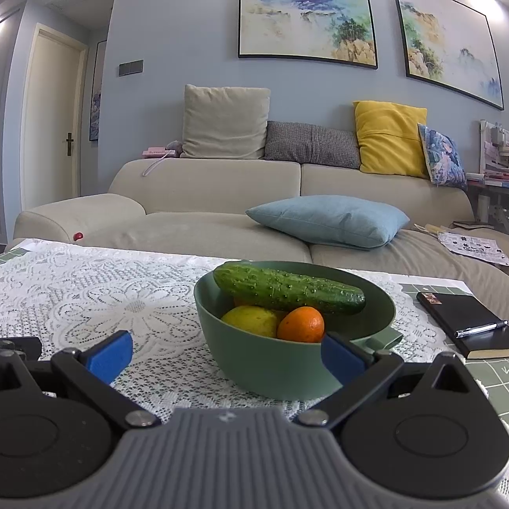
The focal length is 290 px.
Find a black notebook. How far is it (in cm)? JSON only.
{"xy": [459, 315], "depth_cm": 35.8}
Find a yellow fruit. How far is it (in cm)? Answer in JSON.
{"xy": [257, 320], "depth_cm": 27.0}
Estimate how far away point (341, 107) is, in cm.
132.9
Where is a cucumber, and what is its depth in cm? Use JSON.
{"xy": [270, 289], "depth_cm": 27.5}
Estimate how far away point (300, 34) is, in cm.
122.3
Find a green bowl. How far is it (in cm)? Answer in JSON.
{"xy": [266, 366], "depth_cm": 20.6}
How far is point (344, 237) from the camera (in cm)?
75.4
